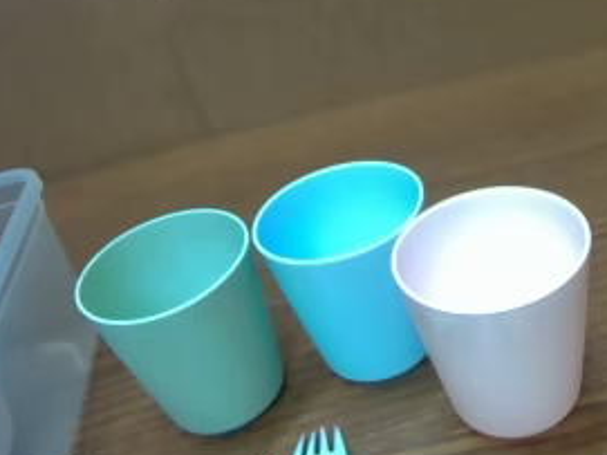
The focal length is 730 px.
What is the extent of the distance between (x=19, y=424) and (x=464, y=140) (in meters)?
0.333

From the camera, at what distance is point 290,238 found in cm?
34.5

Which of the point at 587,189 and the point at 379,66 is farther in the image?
the point at 379,66

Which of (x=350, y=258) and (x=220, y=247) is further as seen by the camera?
(x=220, y=247)

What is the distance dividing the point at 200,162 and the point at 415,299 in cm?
38.0

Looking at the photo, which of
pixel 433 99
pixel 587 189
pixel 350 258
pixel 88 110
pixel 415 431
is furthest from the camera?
pixel 88 110

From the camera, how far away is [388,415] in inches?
12.74

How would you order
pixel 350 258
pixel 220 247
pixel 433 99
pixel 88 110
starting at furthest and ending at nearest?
pixel 88 110 → pixel 433 99 → pixel 220 247 → pixel 350 258

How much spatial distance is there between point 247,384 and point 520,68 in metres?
0.392

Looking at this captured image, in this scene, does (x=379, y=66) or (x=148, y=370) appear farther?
(x=379, y=66)

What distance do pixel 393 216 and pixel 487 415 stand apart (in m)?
0.102

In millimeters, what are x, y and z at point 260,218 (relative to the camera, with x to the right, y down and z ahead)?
(-17, -4, 331)

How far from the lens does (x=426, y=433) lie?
12.13 inches

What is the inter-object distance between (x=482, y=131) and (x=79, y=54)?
12.53 inches

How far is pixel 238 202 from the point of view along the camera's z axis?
532 mm

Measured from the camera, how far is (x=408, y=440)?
0.309 meters

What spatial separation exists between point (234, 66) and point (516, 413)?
16.22 inches

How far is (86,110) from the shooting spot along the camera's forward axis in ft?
2.059

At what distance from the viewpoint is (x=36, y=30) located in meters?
0.593

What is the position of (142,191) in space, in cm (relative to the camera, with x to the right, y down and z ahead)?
(-11.9, -2.7, 58.9)

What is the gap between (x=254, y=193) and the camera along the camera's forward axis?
536 millimetres

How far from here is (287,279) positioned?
0.307m

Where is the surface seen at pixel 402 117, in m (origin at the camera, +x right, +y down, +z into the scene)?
(0.080, -0.087, 0.576)
